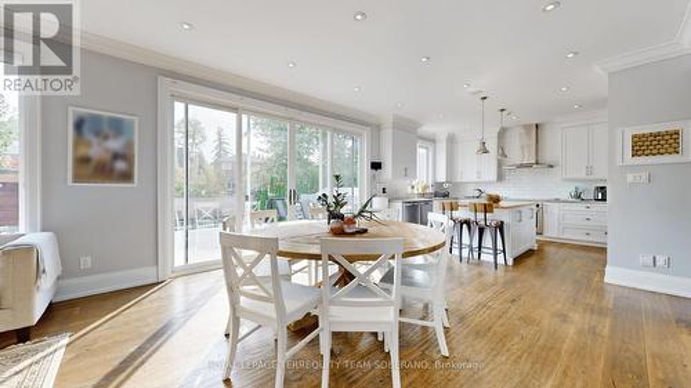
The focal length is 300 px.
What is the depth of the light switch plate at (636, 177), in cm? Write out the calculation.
Opposite edges: (625, 177), (650, 177)
True size ≈ 27.8 cm
Size in the image = 650 − 625 = 25 px
Depth = focal length × true size ÷ size in the image = 300 × 27.8 ÷ 25 = 333.6 cm
